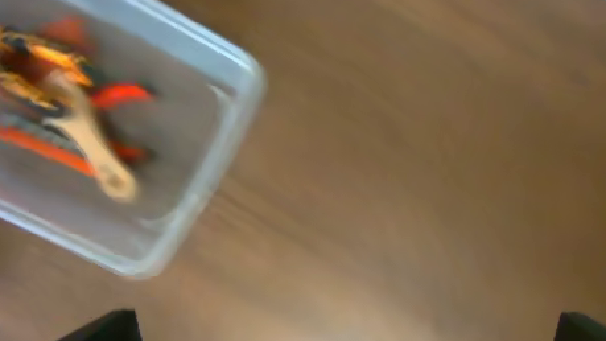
Find the distance between the spot at pixel (24, 200) and the camera.
41.0 cm

Can you measure the container at (210, 164) to the spot at pixel (343, 295)?
18.3 cm

Depth estimate for the container at (210, 164), please.
42.3 cm

The spot at pixel (188, 57) is how far from the camera?
42.8 cm

How far does the spot at pixel (493, 156) lie from the point of view of this shot?
44.3 cm

How far from the camera would you say the spot at pixel (433, 122) is?
44.2 cm

